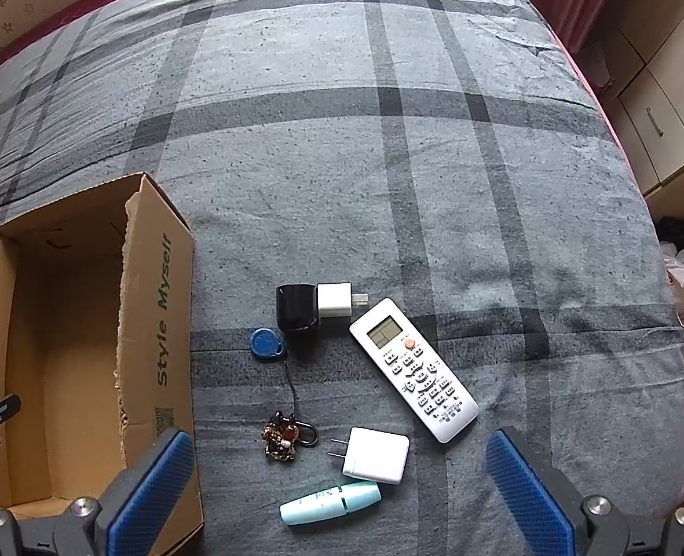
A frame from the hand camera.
**Estimate how far from the lens the white charger at pixel [376, 456] is. I need it in centimetres. Format: JSON**
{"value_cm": 26.8}

**What's the camera's distance to the black-and-white adapter at pixel [318, 305] in centimetres? Format: JSON**
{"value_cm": 31.0}

**For this image, determine the depth of the keychain charm at pixel [284, 435]. I need it in centimetres. Format: JSON**
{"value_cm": 28.4}

**How far off is the white remote at pixel [414, 372] from whoever took this picture in centimetres? Format: JSON**
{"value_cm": 29.7}

**Give the depth of the teal tube at pixel [330, 505] relative to the camera. I need it in centimetres. Format: JSON**
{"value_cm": 25.2}

**What's the camera-distance offset of the spot at [467, 64] beyond the blue fob at pixel [266, 344] in centimetres? Format: JSON**
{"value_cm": 13.0}

